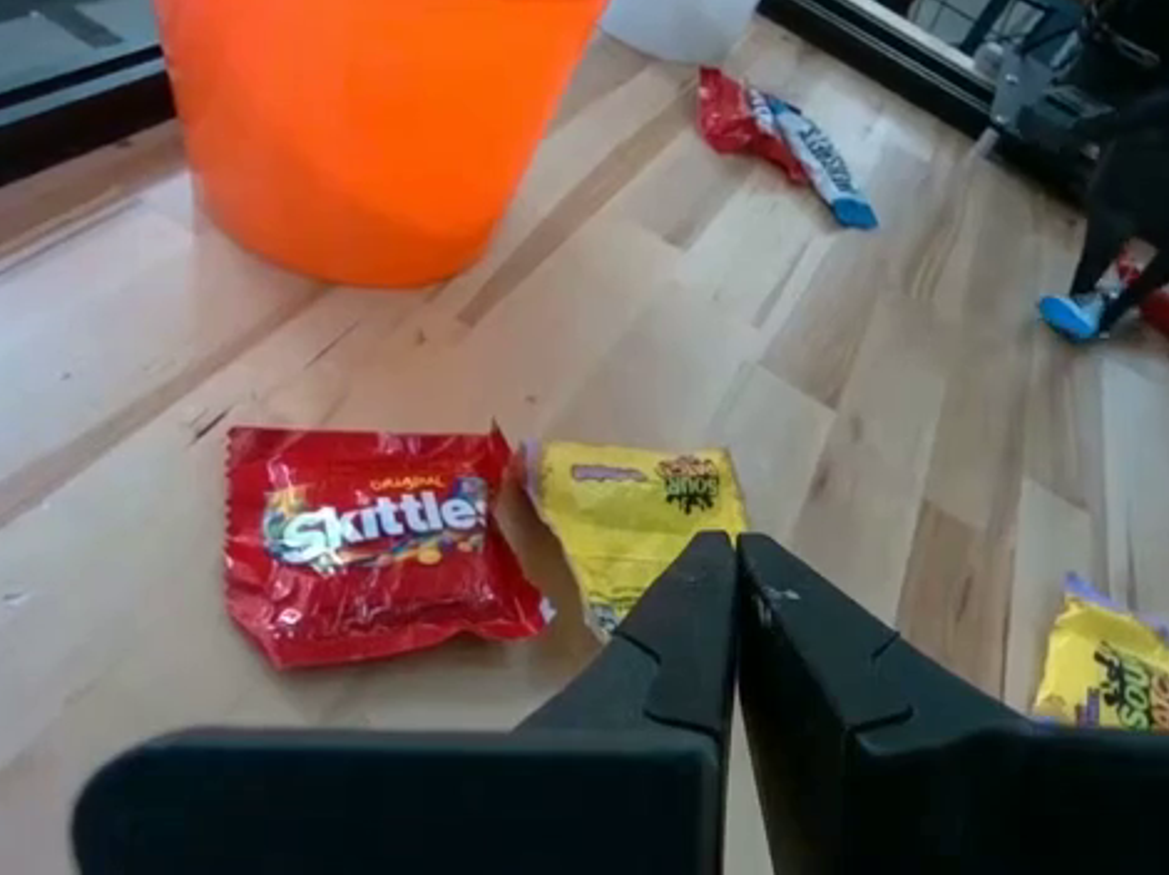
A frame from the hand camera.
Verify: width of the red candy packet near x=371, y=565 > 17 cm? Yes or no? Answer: no
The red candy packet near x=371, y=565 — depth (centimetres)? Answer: about 20.6 cm
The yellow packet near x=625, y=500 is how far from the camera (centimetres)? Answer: about 24.9 cm
